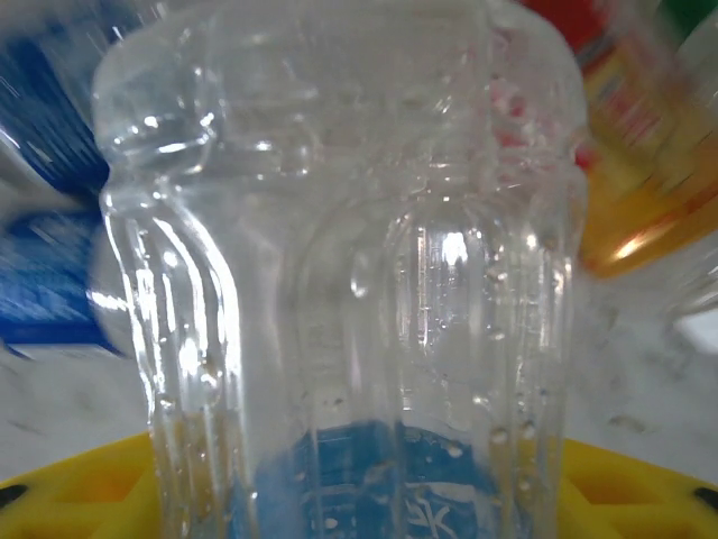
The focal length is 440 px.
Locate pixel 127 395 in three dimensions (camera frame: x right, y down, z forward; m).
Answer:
(-0.098, 0.052, 0.186)

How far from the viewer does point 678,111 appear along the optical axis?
4.84 inches

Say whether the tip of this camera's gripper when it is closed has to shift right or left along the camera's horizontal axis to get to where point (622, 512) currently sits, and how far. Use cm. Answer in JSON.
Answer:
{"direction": "right", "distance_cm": 3.5}

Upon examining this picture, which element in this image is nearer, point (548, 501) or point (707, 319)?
point (548, 501)

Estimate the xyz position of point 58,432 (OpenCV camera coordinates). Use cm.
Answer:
(-12.8, 6.8, 18.6)

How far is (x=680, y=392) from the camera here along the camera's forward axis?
0.562 ft

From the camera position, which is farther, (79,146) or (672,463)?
(672,463)

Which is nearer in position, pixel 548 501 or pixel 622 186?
pixel 548 501

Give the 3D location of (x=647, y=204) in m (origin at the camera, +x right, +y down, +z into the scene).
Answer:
(0.082, -0.019, 0.124)

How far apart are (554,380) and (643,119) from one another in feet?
0.32

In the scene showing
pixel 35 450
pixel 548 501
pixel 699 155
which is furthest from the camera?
pixel 35 450

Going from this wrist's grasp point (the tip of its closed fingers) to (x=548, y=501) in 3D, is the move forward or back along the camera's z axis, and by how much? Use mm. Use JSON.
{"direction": "back", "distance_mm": 24}

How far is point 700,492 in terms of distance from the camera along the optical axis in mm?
63

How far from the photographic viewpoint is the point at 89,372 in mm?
187

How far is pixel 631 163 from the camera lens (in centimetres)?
12.4

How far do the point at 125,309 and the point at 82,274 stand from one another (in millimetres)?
16

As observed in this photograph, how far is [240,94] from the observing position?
0.07 meters

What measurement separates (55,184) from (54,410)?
101 mm

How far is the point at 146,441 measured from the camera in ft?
0.26

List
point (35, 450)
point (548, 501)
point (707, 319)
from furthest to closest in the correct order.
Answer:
point (35, 450) > point (707, 319) > point (548, 501)

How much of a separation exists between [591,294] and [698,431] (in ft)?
0.21

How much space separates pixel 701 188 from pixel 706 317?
0.203 ft

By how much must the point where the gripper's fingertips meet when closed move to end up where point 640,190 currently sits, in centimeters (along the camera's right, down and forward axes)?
(7.9, -6.0, 3.1)

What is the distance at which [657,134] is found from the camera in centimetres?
12.3

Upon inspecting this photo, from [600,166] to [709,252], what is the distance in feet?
0.28

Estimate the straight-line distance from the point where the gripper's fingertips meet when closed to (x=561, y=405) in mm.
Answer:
113

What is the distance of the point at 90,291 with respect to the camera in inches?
5.17
